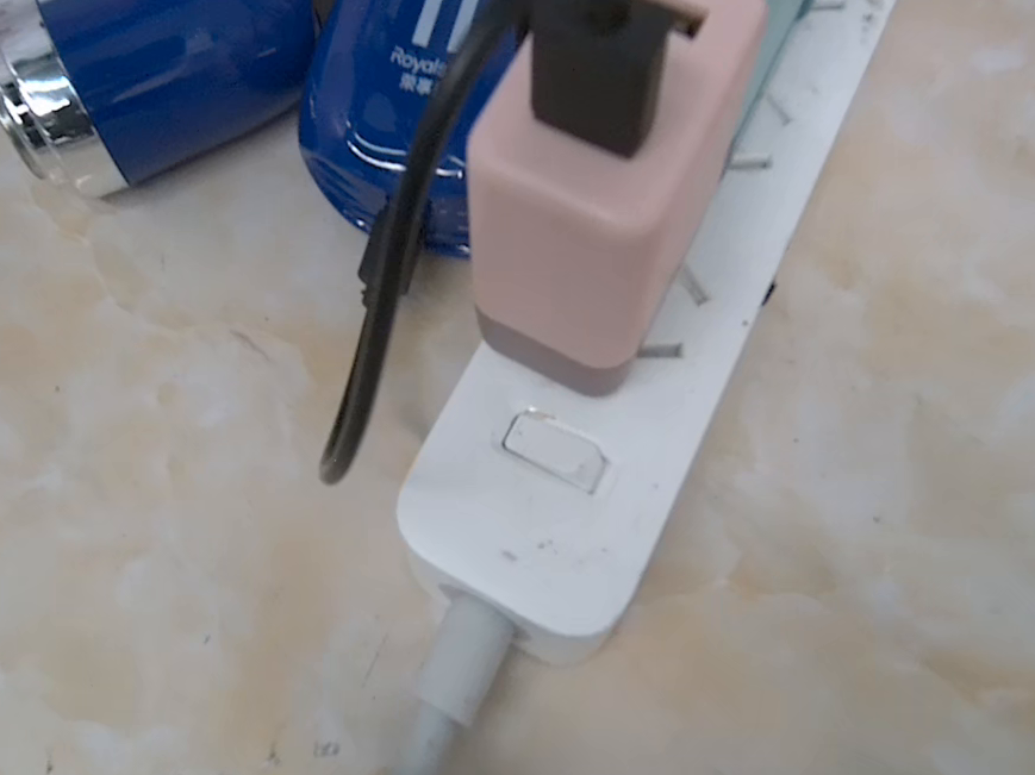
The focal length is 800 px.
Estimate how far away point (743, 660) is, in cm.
14.2
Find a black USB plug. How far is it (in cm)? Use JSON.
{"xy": [600, 67], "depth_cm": 8.3}
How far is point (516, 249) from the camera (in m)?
0.104
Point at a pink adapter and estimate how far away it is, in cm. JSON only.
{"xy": [588, 186], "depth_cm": 9.2}
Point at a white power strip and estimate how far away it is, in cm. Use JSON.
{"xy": [534, 531], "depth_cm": 12.5}
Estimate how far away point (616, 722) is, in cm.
13.9
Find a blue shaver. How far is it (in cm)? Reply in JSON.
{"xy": [396, 97], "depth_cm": 15.1}
